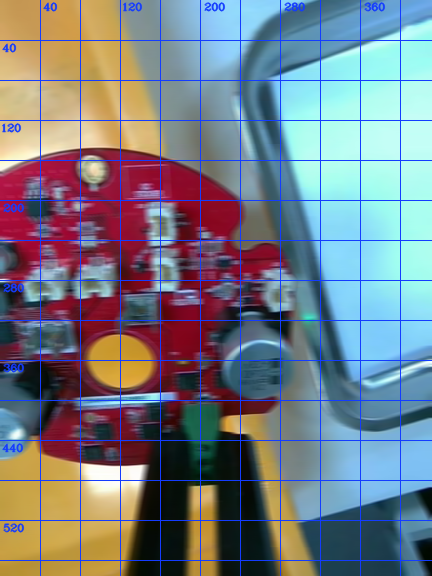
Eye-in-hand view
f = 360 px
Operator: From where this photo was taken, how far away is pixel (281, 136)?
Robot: 21.4 centimetres
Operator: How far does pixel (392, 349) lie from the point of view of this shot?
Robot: 25.2 centimetres
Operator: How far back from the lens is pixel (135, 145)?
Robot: 15.5 centimetres
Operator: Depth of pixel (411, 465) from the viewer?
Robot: 28.5 centimetres
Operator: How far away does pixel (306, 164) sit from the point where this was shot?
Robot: 21.9 centimetres
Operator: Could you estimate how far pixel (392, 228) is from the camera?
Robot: 23.0 centimetres
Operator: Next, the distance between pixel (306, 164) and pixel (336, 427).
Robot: 19.8 centimetres
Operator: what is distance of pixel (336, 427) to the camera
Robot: 27.3 centimetres
